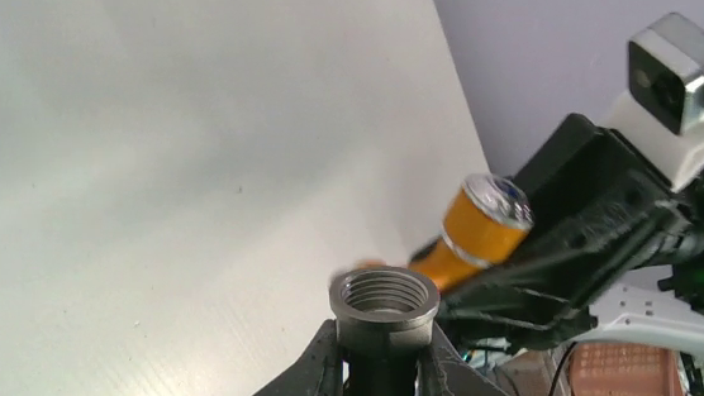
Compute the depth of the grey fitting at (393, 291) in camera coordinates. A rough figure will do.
I'd estimate 124mm.
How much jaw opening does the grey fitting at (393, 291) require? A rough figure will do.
Looks like 23mm.
